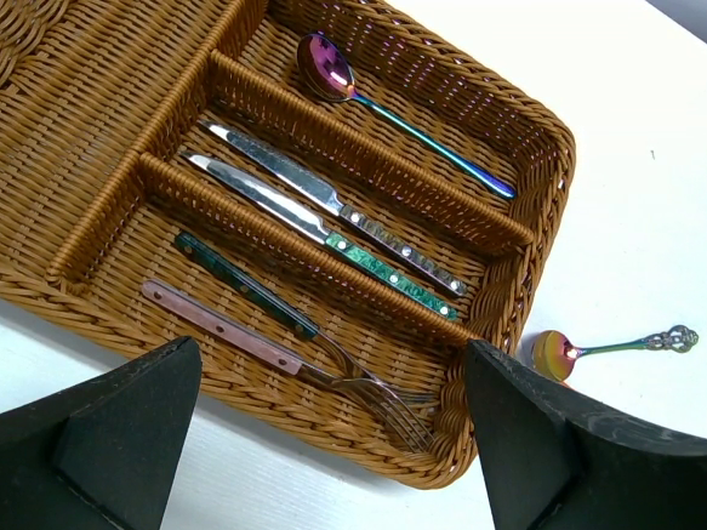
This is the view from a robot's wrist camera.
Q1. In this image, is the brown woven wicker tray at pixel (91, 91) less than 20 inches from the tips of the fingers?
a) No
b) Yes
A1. b)

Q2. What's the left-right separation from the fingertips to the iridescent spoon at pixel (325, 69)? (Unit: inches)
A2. Left: 0.5 inches.

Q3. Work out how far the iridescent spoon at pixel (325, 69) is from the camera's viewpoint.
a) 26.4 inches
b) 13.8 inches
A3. b)

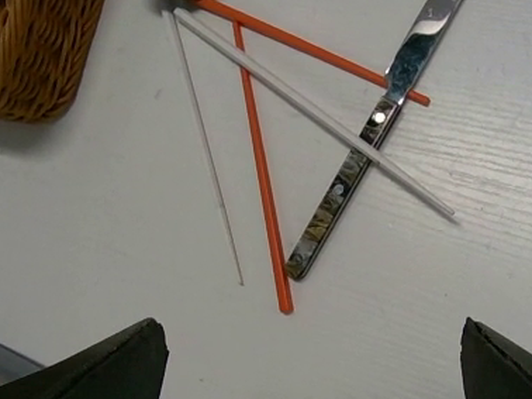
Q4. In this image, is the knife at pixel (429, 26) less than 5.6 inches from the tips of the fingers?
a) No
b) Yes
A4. a)

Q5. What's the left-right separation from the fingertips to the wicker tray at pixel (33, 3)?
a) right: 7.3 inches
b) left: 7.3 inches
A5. b)

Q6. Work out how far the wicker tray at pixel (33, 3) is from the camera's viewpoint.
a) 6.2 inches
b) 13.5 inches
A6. b)

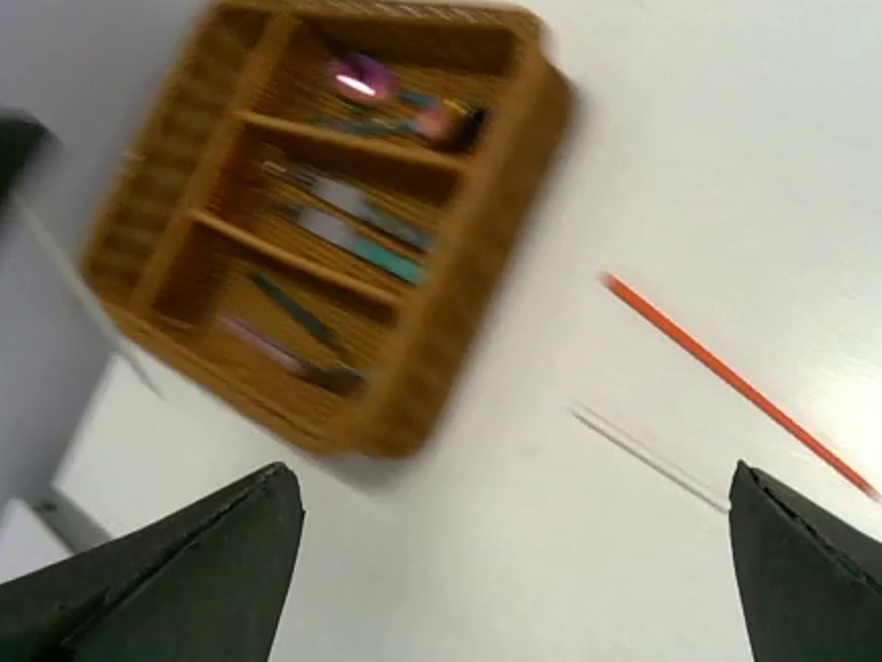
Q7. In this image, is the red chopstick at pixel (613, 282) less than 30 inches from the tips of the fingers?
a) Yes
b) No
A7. a)

